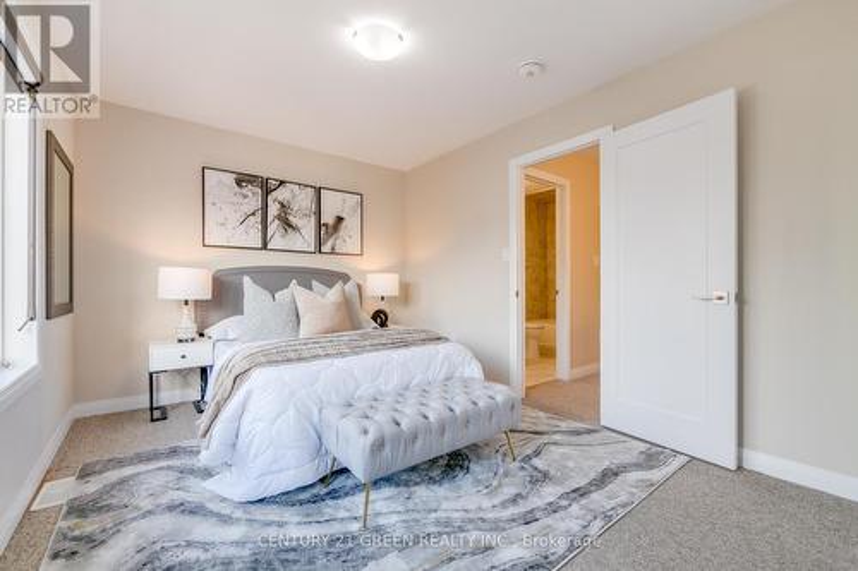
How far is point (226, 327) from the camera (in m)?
3.29
